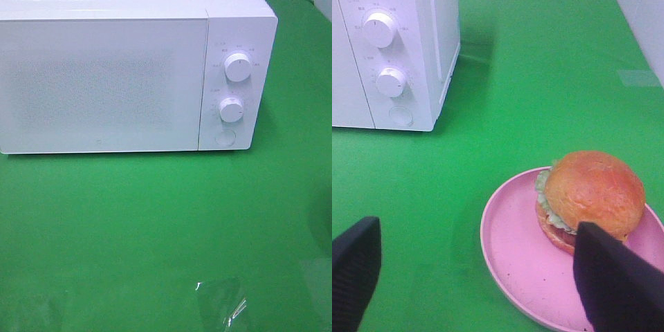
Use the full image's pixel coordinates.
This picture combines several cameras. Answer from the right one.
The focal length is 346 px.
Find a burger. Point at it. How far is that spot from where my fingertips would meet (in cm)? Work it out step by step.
Where the fingertips would meet: pixel (482, 243), depth ≈ 12.0 cm
Burger: pixel (592, 197), depth ≈ 32.6 cm
Ahead = object depth - fingertip depth = 32.6 - 12.0 = 20.6 cm
Right of the fingertips ≈ 10.4 cm
Down from the fingertips ≈ 1.0 cm
Total distance = √(ahead² + right² + down²) = √(20.6² + 10.4² + 1.0²) = 23.1 cm
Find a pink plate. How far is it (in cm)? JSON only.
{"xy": [519, 259], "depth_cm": 38.7}
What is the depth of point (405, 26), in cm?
41.9
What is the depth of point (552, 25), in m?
0.83
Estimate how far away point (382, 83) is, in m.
0.46
